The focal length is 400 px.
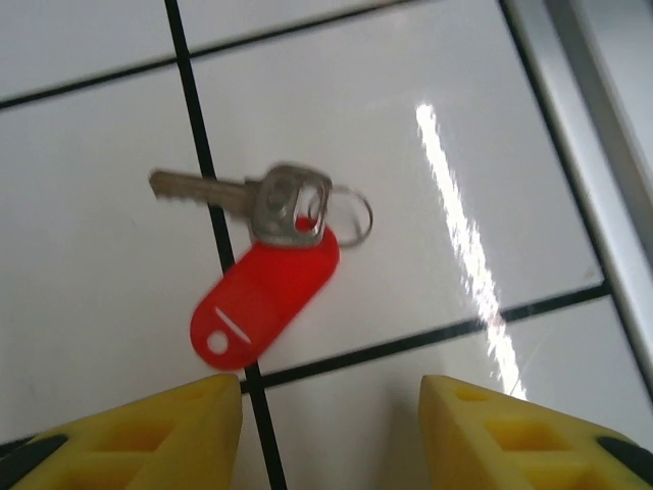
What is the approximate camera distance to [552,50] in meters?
0.120

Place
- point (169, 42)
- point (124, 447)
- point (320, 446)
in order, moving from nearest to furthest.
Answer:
1. point (124, 447)
2. point (320, 446)
3. point (169, 42)

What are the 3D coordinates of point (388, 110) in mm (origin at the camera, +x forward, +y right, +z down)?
(119, 19, -40)

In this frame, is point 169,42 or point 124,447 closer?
point 124,447

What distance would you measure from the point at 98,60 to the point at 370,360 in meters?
0.122

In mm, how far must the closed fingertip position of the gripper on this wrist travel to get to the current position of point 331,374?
13

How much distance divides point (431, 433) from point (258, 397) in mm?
45

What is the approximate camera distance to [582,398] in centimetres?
10.4

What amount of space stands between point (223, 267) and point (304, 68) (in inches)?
2.53

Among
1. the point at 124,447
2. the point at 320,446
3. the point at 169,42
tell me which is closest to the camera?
the point at 124,447

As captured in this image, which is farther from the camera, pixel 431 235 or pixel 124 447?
pixel 431 235

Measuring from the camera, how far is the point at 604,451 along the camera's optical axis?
0.060 metres

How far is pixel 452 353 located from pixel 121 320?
3.57 inches

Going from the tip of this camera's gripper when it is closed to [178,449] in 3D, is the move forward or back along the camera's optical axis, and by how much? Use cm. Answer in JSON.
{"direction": "back", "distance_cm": 3.2}

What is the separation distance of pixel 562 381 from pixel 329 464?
0.065 m

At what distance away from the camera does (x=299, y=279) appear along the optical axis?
0.110 metres

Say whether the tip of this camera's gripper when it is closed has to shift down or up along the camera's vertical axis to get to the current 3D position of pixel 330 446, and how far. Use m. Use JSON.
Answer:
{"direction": "down", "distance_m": 0.017}

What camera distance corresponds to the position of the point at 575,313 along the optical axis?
0.108 meters

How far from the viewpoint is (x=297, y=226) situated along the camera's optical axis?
0.367 ft

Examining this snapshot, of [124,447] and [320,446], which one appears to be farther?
[320,446]

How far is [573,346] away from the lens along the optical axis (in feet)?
0.348

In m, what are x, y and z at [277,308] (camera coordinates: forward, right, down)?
(0.108, -0.013, 0.016)

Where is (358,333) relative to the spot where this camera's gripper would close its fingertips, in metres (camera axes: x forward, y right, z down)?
(0.015, 0.008, -0.011)

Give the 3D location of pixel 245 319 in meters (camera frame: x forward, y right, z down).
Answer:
(0.108, -0.021, 0.019)

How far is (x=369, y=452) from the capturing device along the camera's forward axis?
104mm

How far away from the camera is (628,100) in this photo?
0.117 meters

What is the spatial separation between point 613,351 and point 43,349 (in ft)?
0.507
